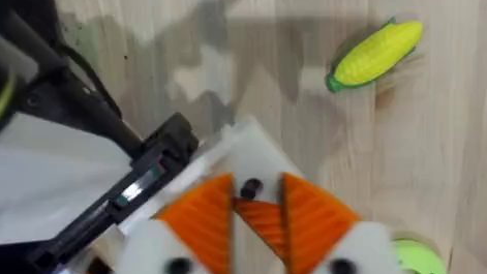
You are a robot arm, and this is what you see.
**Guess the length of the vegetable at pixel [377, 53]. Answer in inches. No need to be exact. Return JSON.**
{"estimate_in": 4}

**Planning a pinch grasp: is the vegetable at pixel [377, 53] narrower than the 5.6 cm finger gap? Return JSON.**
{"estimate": true}

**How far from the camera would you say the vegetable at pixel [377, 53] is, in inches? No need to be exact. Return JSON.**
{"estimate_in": 13}

